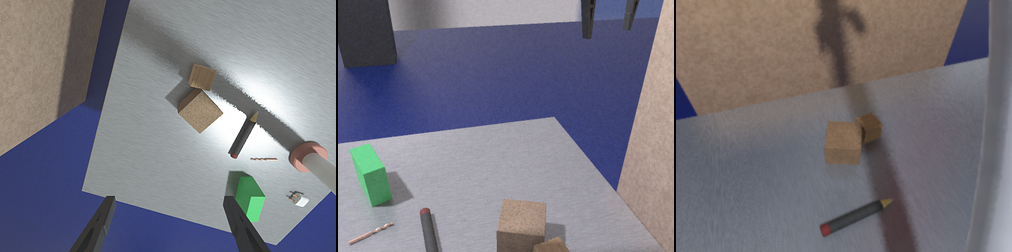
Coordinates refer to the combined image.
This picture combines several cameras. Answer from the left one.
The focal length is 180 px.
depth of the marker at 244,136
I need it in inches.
approx. 18.3 in
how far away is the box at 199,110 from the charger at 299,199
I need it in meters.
approx. 0.455 m
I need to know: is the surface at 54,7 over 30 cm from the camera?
yes
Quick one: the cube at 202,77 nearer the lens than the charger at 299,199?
yes
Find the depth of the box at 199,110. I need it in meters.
approx. 0.397 m
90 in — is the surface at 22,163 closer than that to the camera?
yes
